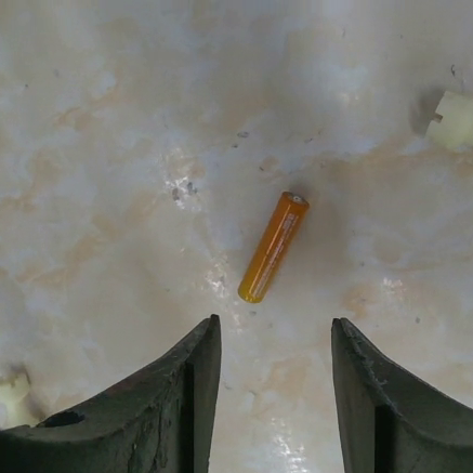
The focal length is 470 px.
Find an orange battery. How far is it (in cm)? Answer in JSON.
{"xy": [292, 206], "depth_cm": 15.8}
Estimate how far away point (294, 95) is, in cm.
15.1
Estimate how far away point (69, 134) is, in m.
0.172
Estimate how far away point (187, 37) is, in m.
0.150
